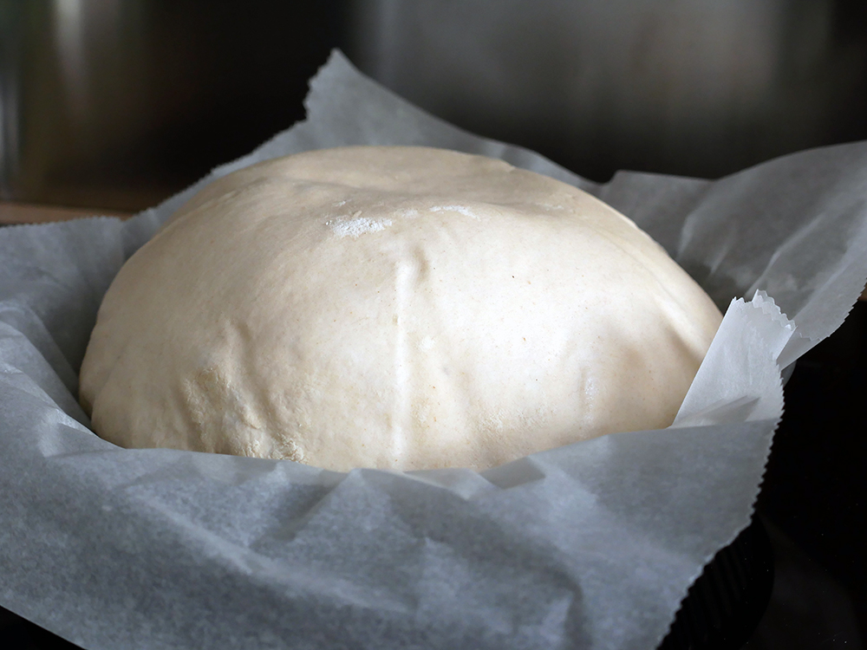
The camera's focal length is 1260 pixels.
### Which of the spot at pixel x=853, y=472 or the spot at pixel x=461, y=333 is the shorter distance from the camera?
spot at pixel x=461, y=333

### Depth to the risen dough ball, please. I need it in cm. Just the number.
42.1

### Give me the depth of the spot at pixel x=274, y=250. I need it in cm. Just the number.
44.4

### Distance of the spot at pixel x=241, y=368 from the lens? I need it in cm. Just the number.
42.4

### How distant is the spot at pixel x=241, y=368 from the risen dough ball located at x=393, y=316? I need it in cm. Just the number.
5.4

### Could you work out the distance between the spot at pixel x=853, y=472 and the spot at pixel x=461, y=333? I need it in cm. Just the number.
18.5

